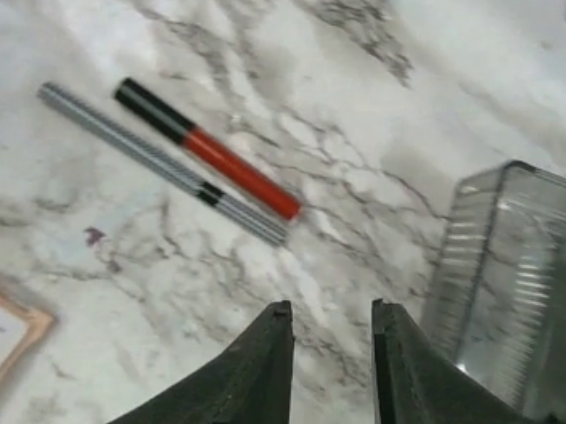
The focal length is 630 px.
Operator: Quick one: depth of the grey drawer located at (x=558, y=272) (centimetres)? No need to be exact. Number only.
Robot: 32
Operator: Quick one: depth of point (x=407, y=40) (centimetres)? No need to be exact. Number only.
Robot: 32
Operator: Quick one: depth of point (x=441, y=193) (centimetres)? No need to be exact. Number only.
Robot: 32
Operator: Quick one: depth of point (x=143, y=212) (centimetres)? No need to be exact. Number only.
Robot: 31
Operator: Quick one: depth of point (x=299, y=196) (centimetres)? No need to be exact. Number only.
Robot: 32
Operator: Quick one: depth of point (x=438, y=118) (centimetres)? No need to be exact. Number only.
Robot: 32
